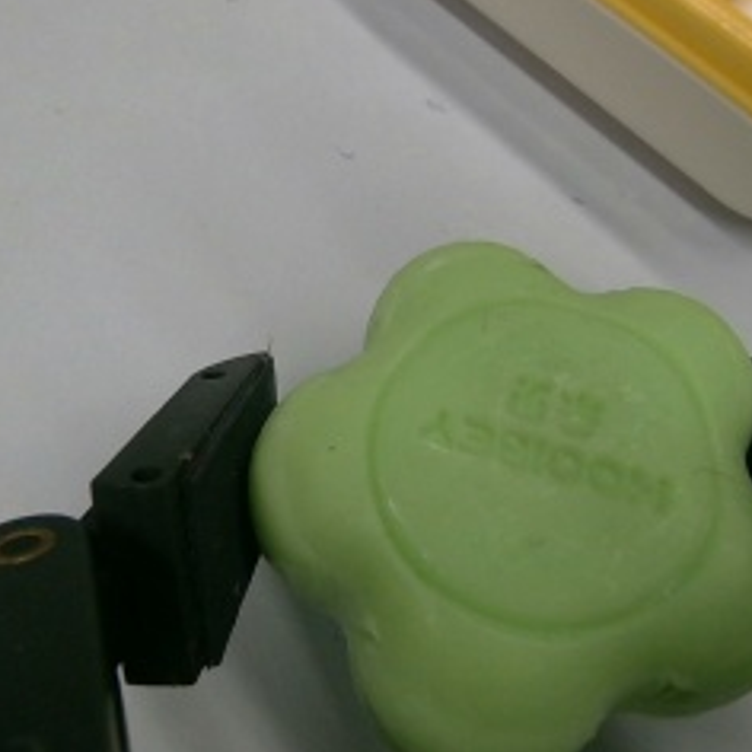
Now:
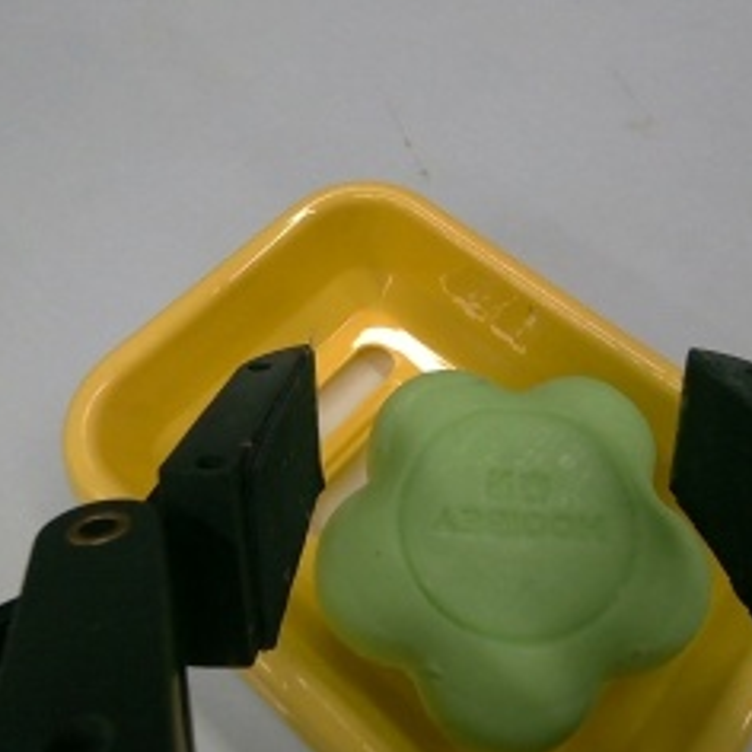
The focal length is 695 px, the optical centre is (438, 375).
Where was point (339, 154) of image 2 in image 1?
out of view
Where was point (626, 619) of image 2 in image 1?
moved
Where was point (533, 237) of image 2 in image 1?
out of view
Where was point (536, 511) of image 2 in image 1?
moved
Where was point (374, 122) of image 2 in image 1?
out of view
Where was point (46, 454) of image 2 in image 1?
out of view
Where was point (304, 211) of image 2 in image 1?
out of view
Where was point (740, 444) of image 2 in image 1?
on the gripper
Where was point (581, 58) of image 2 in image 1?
out of view
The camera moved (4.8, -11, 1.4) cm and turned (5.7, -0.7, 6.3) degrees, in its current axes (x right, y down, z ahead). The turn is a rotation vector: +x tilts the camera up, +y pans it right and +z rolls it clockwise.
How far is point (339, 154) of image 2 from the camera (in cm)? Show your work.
Same point in image 1: out of view, so can't triangulate
Depth ≈ 21.1 cm
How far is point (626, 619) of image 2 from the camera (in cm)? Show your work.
Same point in image 1: it moved, so can't triangulate
Depth ≈ 10.4 cm
